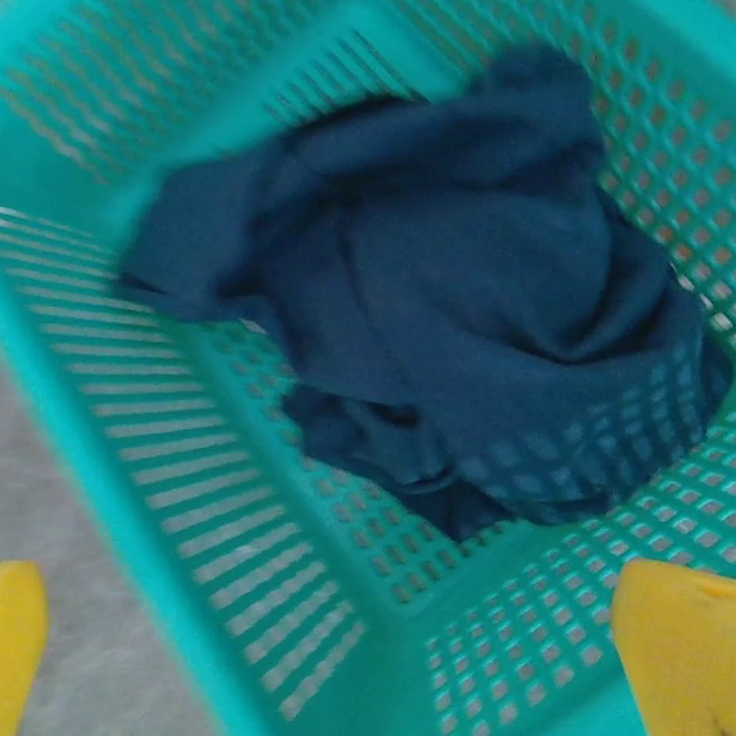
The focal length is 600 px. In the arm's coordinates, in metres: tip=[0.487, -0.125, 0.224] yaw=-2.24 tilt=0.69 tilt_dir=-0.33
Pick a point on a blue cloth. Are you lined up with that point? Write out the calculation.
Blue cloth: pixel (502, 353)
Spot straight below the gripper: (437, 517)
Error right in the image ≈ 0.030 m
Error up in the image ≈ 0.057 m
Image right, in the arm's axes = (cos(yaw), sin(yaw)) = (cos(-2.24), sin(-2.24)) = (-0.620, -0.784)
Image up, in the arm's axes = (-sin(yaw), cos(yaw)) = (0.784, -0.620)
Move = error right · image right + error up · image up = 0.030 · (-0.620, -0.784) + 0.057 · (0.784, -0.620) = (0.026, -0.059) m
Target = tip + move = (0.487, -0.125) + (0.026, -0.059) = (0.513, -0.184) m
Length of the move = √(0.026² + (-0.059)²) = 0.064 m
Lined up (within 0.02 m)? 0.064 ≥ 0.02, so no
